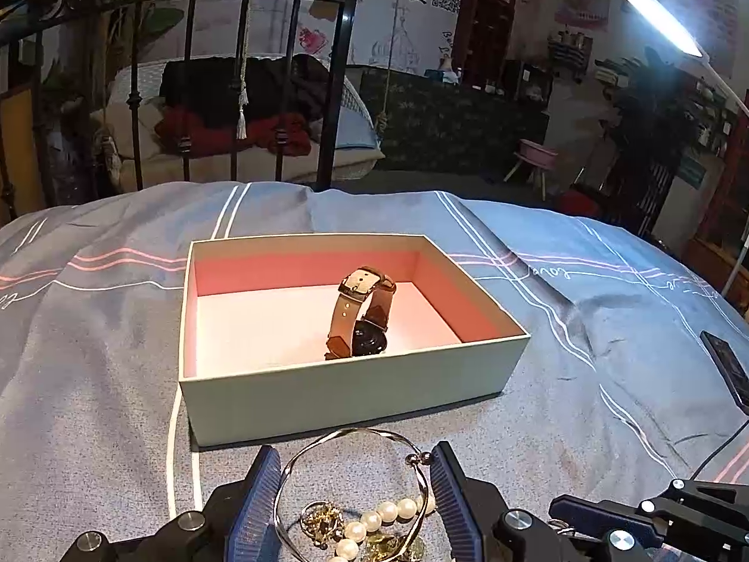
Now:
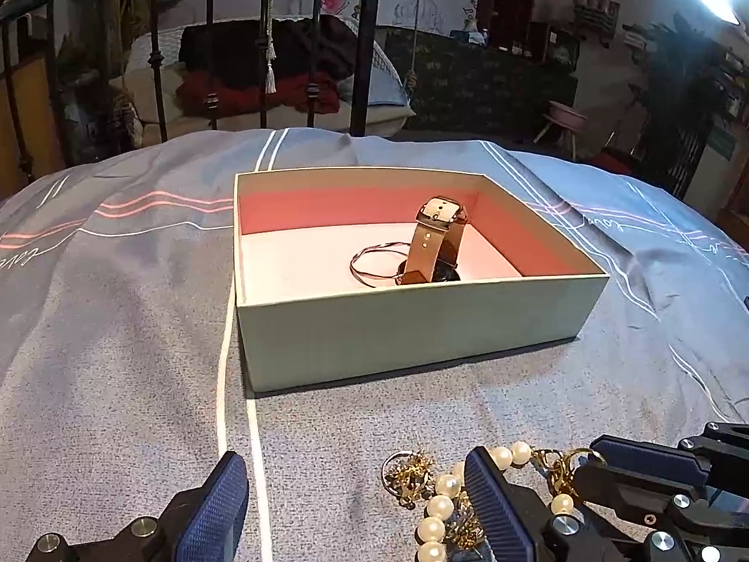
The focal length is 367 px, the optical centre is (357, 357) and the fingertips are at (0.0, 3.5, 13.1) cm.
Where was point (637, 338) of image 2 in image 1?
[566, 390]
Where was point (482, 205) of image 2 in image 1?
[422, 264]
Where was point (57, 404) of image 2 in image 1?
[36, 447]
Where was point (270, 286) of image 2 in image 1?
[216, 354]
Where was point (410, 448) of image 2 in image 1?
[325, 498]
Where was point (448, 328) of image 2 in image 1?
[367, 394]
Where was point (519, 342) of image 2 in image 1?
[440, 401]
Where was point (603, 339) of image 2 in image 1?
[529, 393]
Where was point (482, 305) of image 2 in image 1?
[399, 373]
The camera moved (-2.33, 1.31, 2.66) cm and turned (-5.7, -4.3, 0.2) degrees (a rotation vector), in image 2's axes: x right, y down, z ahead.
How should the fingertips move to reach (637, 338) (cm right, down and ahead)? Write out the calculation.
Match in image 1: (566, 390)
Lens distortion: too large to triangulate
Depth by eye ≈ 20.0 cm
Right of the camera ≈ 19.5 cm
Down from the camera ≈ -1.3 cm
Offset = (right, down, depth) - fingertips = (19.5, -1.3, 20.0) - (0.0, 3.5, 13.1) = (19.5, -4.8, 6.9) cm
Is that point where the fingertips would close? no
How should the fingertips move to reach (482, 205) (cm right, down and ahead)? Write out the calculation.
Match in image 1: (422, 264)
Lens distortion: too large to triangulate
Depth by eye ≈ 27.3 cm
Right of the camera ≈ 10.4 cm
Down from the camera ≈ -12.6 cm
Offset = (right, down, depth) - fingertips = (10.4, -12.6, 27.3) - (0.0, 3.5, 13.1) = (10.4, -16.1, 14.2) cm
Is that point where the fingertips would close? no
